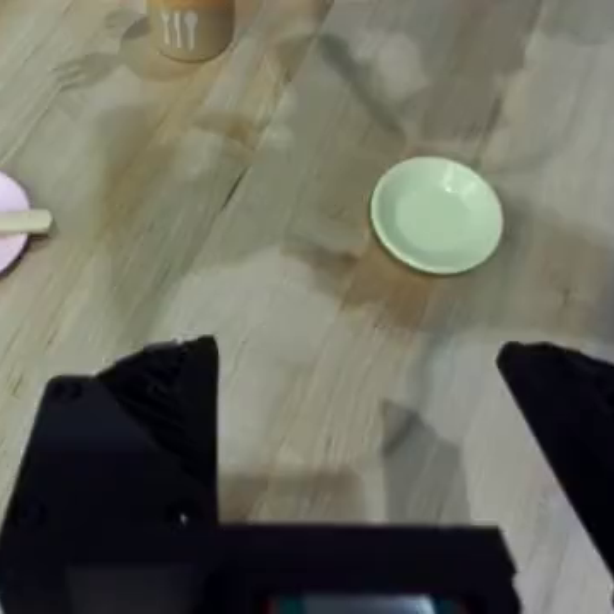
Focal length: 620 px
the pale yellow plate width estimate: 3.2 inches
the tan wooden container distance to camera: 15.6 inches
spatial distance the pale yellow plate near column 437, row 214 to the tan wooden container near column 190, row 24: 7.8 inches
